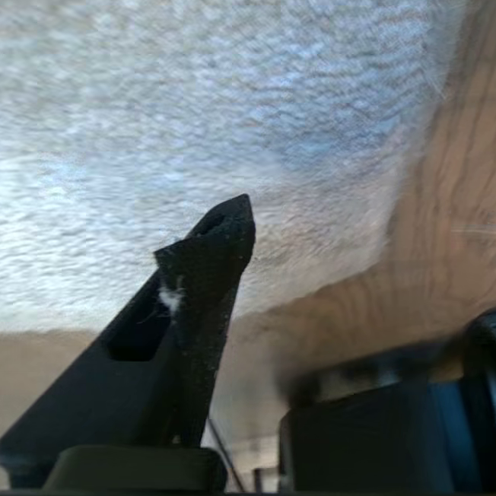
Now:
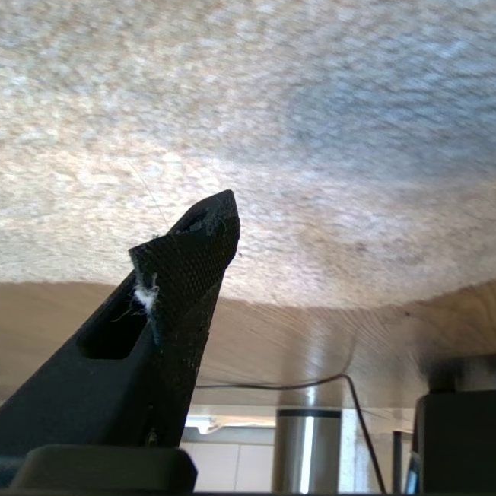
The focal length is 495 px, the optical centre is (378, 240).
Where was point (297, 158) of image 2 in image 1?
[158, 160]
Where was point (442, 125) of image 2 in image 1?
[303, 121]
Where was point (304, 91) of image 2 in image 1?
[168, 89]
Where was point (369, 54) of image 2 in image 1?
[234, 53]
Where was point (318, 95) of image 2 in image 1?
[182, 93]
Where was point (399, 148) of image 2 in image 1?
[263, 145]
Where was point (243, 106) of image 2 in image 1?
[100, 106]
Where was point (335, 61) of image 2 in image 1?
[201, 59]
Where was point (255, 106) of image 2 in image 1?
[113, 106]
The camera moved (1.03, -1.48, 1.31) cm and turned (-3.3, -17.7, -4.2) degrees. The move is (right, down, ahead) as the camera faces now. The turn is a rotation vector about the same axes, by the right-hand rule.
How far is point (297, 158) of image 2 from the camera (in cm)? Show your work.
Same point in image 1: (158, 160)
Lens distortion: small
Without the rotation = (158, 160) rotated by (3.3, 17.7, 4.2) degrees = (329, 128)
Shift in x = 329 - 297 = 32 px
Pixels from centre = 329 - 378 = -49 px
Depth = (focal length · move right - pixels from centre · move ahead) / shift = (495 · 1.03 - (-49) · 1.31) / 32 = (509.85 - (-64.19)) / 32 = 574.04 / 32 = 17.9 cm
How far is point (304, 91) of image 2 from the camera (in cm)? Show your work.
Same point in image 1: (168, 89)
Lens distortion: small
Without the rotation = (168, 89) rotated by (3.3, 17.7, 4.2) degrees = (341, 61)
Shift in x = 341 - 304 = 37 px
Pixels from centre = 341 - 378 = -37 px
Depth = (focal length · move right - pixels from centre · move ahead) / shift = (495 · 1.03 - (-37) · 1.31) / 37 = (509.85 - (-48.47)) / 37 = 558.32 / 37 = 15.1 cm
